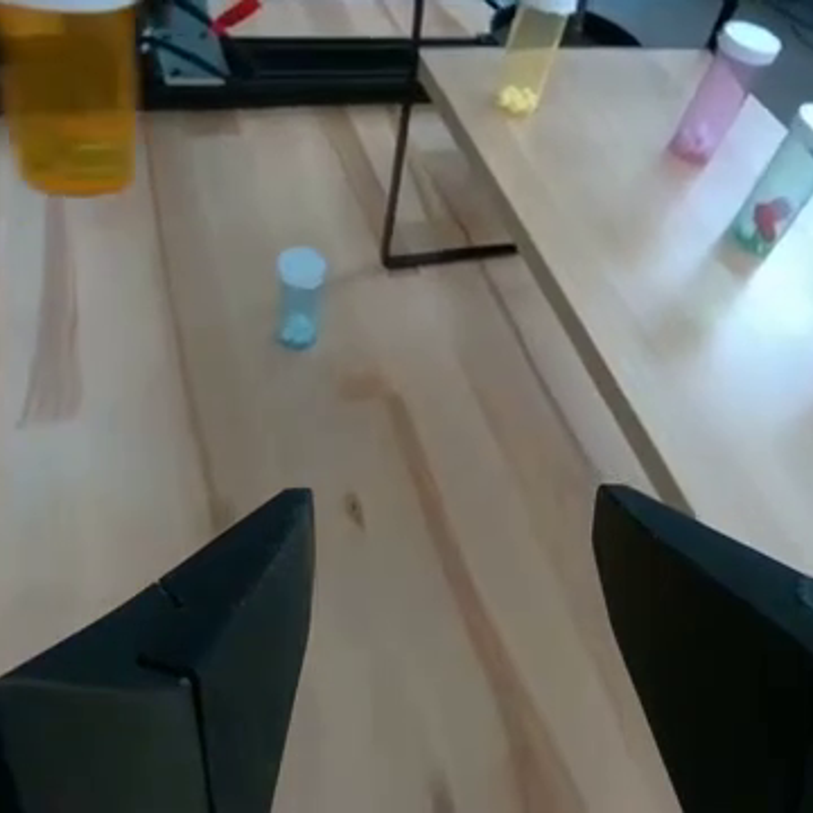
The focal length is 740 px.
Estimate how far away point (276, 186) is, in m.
0.537
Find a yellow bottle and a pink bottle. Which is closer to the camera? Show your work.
Yellow bottle: pixel (68, 37), depth ≈ 20.4 cm
Pink bottle: pixel (750, 46), depth ≈ 32.6 cm
Comparison: 20.4 < 32.6
Closer: yellow bottle
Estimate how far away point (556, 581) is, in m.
0.380
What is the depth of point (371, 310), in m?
0.476
